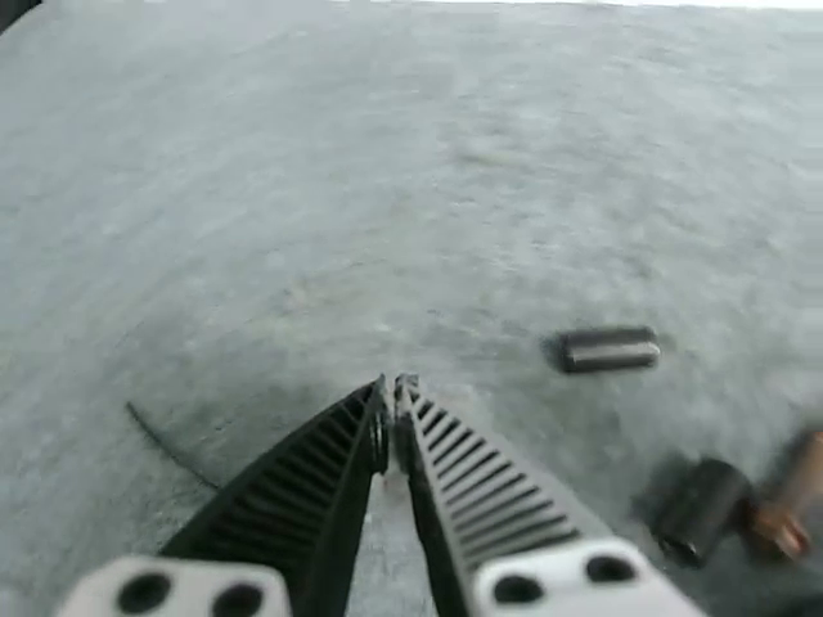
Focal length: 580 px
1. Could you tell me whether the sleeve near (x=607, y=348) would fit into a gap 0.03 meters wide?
yes
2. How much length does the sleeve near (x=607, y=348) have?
approximately 0.041 meters
